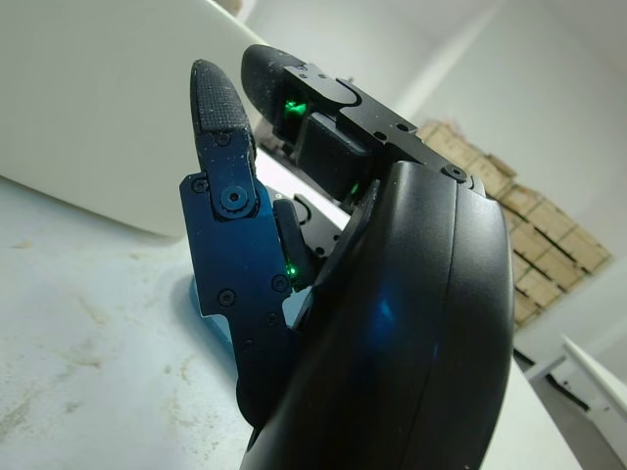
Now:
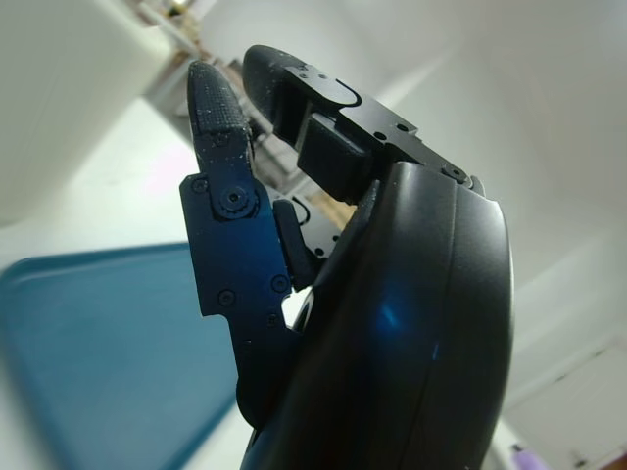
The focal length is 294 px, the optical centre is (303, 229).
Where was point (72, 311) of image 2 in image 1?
hidden
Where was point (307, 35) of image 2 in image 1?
[340, 25]
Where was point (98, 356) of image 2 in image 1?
hidden
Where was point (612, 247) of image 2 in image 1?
out of view
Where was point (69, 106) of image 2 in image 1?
hidden
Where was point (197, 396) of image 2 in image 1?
hidden
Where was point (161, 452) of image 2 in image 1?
hidden
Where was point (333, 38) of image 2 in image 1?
[368, 20]
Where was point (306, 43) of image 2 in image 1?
[340, 33]
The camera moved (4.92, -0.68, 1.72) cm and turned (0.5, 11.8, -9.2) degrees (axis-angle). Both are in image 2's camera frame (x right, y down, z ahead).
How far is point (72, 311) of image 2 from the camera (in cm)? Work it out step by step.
Same point in image 1: hidden, so can't triangulate
Estimated depth ≈ 19.8 cm
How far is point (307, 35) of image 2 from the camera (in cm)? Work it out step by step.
Same point in image 1: (340, 25)
Lens distortion: small
Corrected for the turn = (340, 25) rotated by (-0.5, -11.8, 9.2) degrees = (311, 35)
Disparity in x = 311 − 307 = 4 px, too small to triangulate
Estimated depth ≈ 317.5 cm
